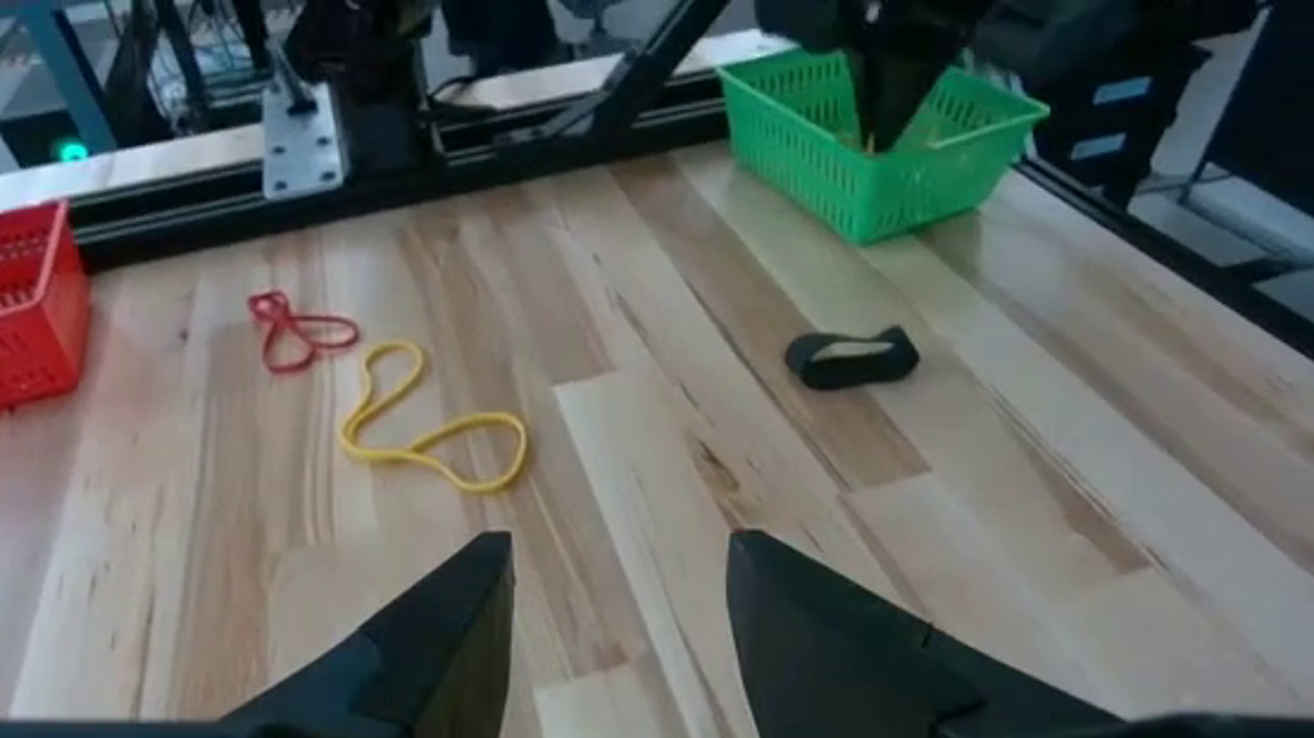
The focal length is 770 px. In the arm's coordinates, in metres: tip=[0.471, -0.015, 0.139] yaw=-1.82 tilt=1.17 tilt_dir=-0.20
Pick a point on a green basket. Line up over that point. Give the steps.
Green basket: pixel (879, 194)
Where the gripper would land: below the image
Gap right in the image ≈ 0.141 m
Gap up in the image ≈ 0.303 m
Image right, in the arm's axes = (cos(yaw), sin(yaw)) = (cos(-1.82), sin(-1.82)) = (-0.247, -0.969)
Image up, in the arm's axes = (-sin(yaw), cos(yaw)) = (0.969, -0.247)
Move = gap right · image right + gap up · image up = 0.141 · (-0.247, -0.969) + 0.303 · (0.969, -0.247) = (0.259, -0.211) m
Goal = tip + move = (0.471, -0.015) + (0.259, -0.211) = (0.730, -0.226) m
Length of the move = √(0.259² + (-0.211)²) = 0.334 m
Lined up to begin with (within 0.02 m)? 0.334 ≥ 0.02, so no
